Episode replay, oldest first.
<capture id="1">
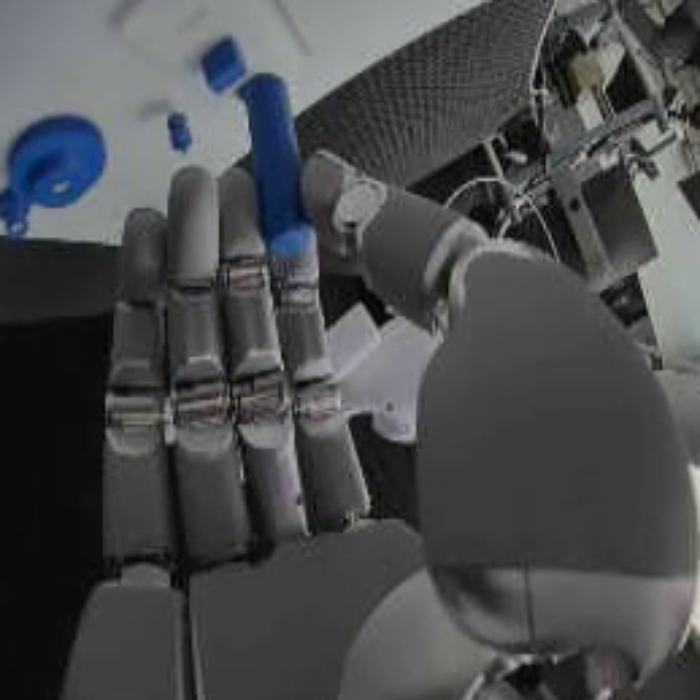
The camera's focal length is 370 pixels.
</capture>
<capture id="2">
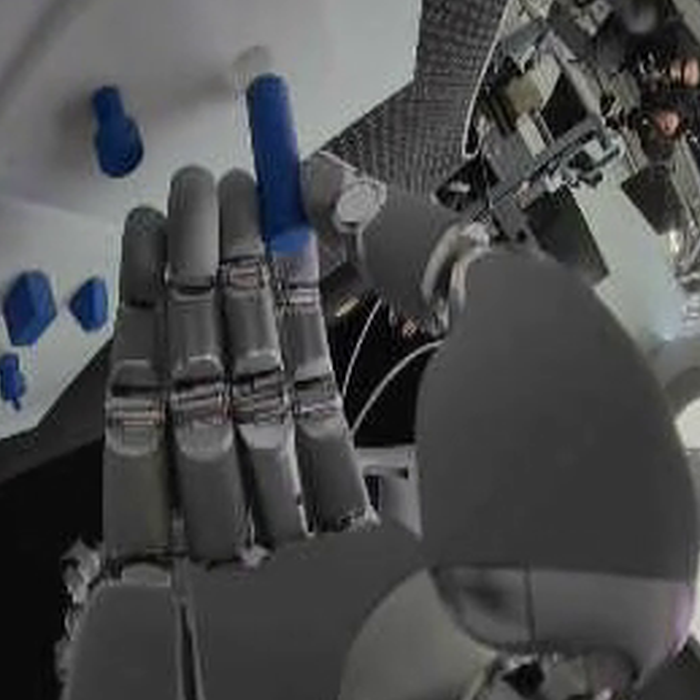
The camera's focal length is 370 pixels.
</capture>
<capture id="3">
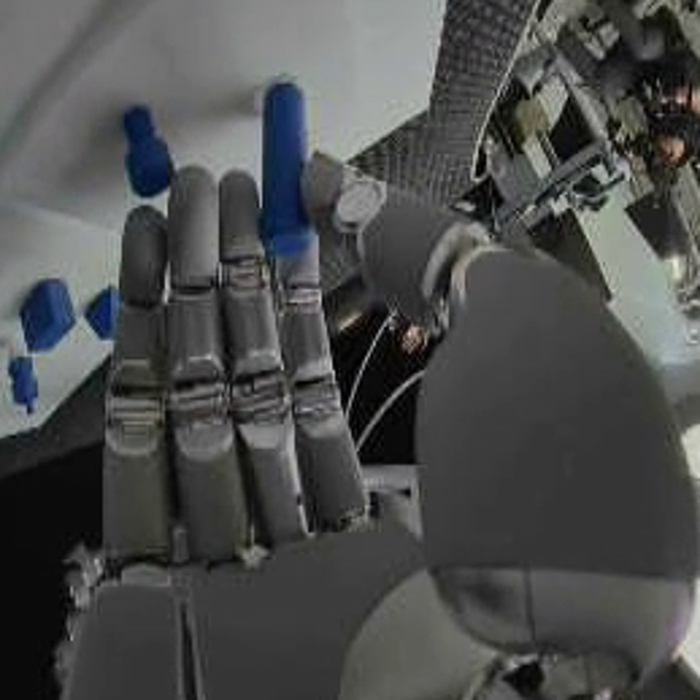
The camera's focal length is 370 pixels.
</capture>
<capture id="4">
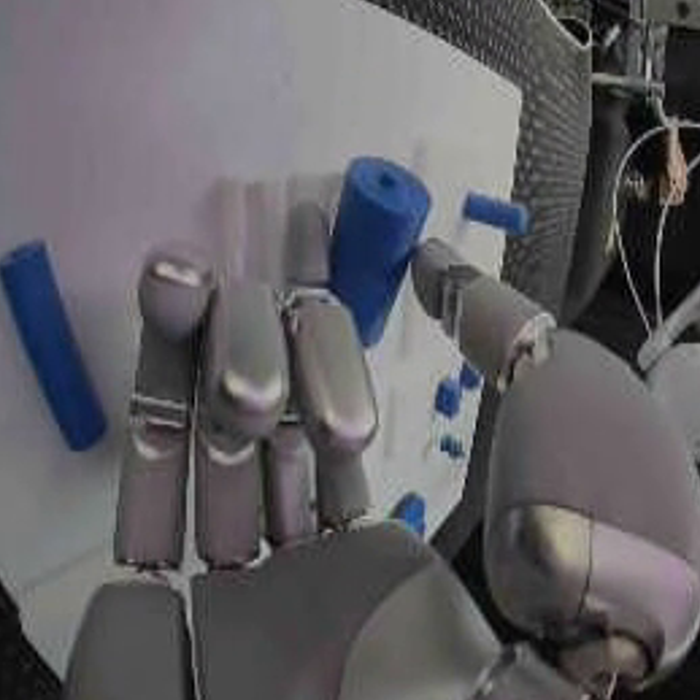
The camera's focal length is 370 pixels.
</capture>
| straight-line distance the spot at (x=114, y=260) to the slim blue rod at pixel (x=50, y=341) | 3.0 cm |
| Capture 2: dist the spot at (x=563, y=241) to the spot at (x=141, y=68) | 129.7 cm |
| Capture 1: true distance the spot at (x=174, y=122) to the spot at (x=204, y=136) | 5.6 cm |
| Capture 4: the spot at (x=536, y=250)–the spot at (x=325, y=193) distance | 34.6 cm |
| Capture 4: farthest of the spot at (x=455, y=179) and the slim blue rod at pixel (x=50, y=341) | the spot at (x=455, y=179) |
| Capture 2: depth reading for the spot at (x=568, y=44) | 160.9 cm |
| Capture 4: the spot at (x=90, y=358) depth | 10.2 cm |
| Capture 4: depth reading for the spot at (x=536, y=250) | 39.8 cm |
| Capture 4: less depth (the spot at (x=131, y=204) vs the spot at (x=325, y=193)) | the spot at (x=131, y=204) |
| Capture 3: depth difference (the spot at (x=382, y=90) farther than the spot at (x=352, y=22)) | 5.5 cm |
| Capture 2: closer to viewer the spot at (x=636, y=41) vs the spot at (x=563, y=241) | the spot at (x=563, y=241) |
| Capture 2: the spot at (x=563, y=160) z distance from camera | 108.2 cm |
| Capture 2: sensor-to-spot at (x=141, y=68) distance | 8.5 cm |
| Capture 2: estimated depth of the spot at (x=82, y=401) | 32.0 cm |
